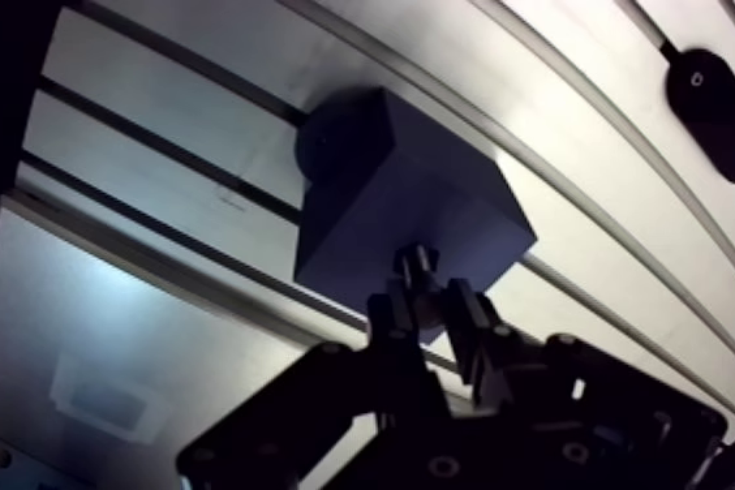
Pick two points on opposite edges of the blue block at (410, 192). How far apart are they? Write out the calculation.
Actual size ~ 9.6 cm
Edges: (302, 213), (502, 175)
Size in pixels = sqrt((502 - 302)**2 + (213 - 175)**2) = 204 px
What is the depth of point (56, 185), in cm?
26.2
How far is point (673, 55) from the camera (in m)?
0.216
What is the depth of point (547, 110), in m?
0.234
